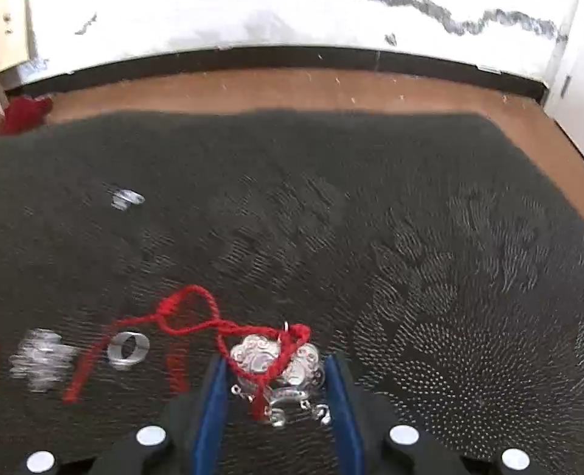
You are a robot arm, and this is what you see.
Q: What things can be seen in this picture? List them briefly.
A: silver pendant, red cord, silver rings, dark patterned cloth, blue-tipped gripper
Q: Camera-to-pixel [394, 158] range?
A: 283 mm
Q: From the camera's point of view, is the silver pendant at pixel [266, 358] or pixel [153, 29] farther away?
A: pixel [153, 29]
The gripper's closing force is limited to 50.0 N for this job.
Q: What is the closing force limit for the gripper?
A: 50.0 N
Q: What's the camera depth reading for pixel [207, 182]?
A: 261 mm
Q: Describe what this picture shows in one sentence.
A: A gripper with blue fingers is around a silver ornament tied with red cord on a dark patterned cloth, with a few other small silver items lying nearby.
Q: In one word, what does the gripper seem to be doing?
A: grasping
